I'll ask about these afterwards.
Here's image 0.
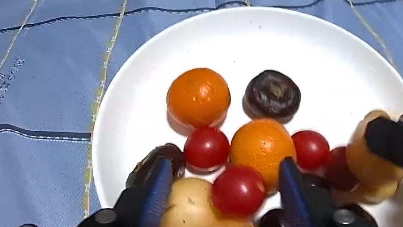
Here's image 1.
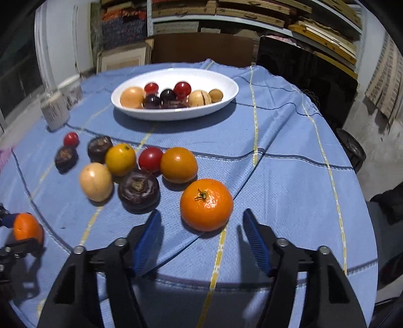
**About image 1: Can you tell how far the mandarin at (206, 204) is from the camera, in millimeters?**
114

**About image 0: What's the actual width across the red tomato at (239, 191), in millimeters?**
30

